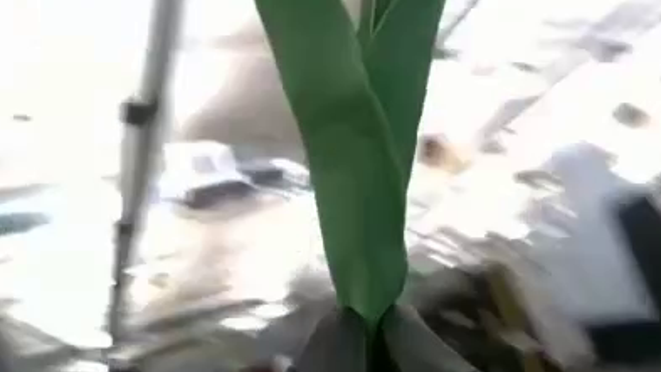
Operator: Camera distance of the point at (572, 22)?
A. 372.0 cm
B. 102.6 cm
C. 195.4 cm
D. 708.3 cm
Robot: A
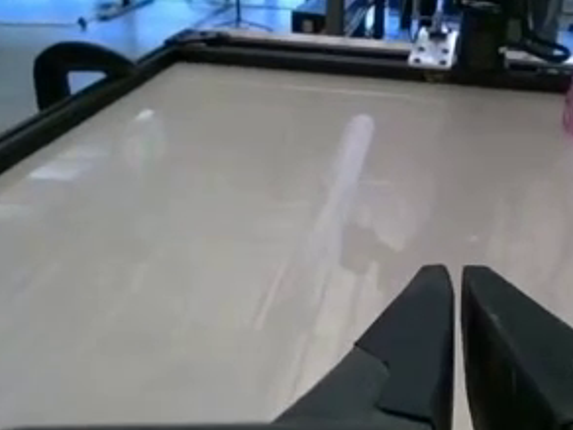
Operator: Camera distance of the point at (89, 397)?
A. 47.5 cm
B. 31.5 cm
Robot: B
